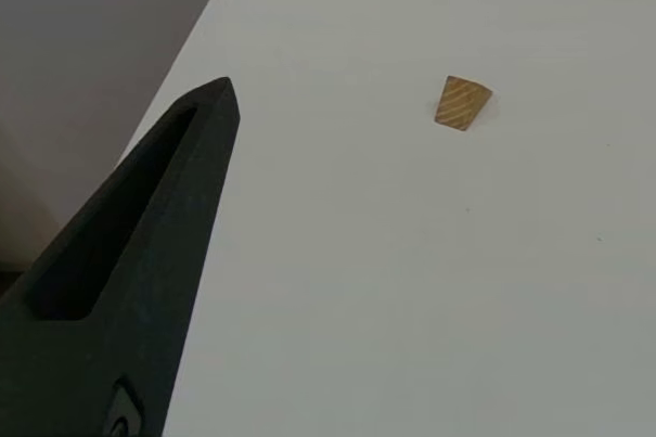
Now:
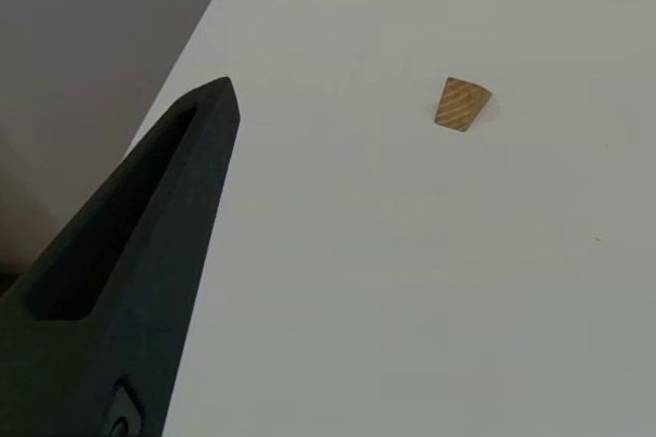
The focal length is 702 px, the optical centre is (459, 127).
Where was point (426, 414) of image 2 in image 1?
[426, 418]
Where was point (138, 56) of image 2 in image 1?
[137, 55]
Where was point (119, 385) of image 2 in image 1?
on the gripper
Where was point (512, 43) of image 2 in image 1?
[512, 43]
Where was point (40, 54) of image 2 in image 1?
[39, 52]
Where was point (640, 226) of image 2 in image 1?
[641, 227]
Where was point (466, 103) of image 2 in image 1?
[467, 102]
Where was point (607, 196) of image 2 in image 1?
[608, 198]
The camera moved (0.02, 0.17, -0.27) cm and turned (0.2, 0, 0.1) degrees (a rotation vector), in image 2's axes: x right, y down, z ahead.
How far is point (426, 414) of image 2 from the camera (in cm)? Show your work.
Match in image 1: (426, 418)
Lens distortion: small
Without the rotation = (426, 418) rotated by (-0.2, 0, -0.1) degrees = (426, 421)
Disparity in y = 421 − 414 = 7 px, too small to triangulate
Depth ≈ 33.5 cm
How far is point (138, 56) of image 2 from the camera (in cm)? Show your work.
Match in image 1: (137, 55)
Lens distortion: small
Without the rotation = (137, 55) rotated by (-0.2, 0, -0.1) degrees = (137, 58)
Disparity in y = 58 − 56 = 2 px, too small to triangulate
Depth ≈ 85.6 cm
